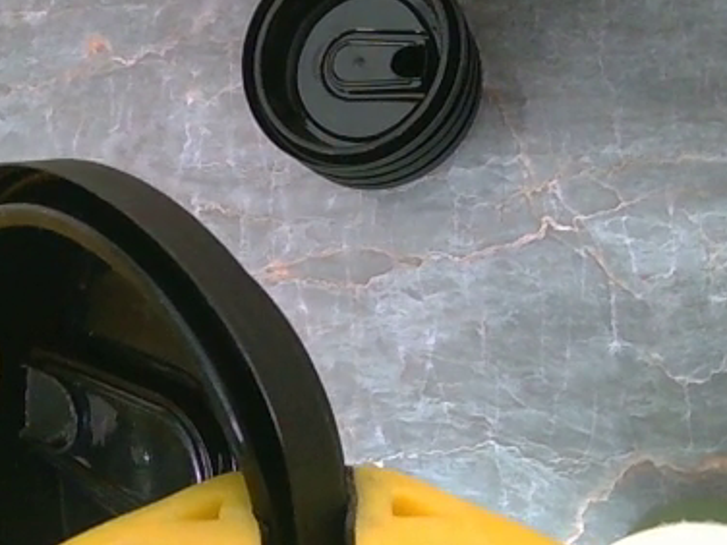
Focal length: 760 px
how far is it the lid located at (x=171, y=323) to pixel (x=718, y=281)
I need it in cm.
approximately 25.4 cm
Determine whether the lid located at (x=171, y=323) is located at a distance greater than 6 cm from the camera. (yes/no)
yes
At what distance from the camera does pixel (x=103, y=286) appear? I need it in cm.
approximately 11.4 cm
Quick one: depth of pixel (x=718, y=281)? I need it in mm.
approximately 283 mm
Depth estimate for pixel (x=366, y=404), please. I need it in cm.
approximately 33.2 cm
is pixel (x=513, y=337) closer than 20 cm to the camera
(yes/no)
no
